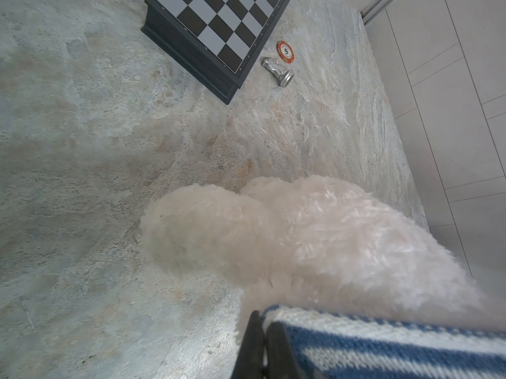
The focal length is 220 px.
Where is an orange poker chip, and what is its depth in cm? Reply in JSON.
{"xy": [284, 51], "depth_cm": 40.8}
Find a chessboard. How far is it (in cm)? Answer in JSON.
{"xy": [211, 28], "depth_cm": 27.4}
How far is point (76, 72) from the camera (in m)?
0.21
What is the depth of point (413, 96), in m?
0.65
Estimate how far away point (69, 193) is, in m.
0.19
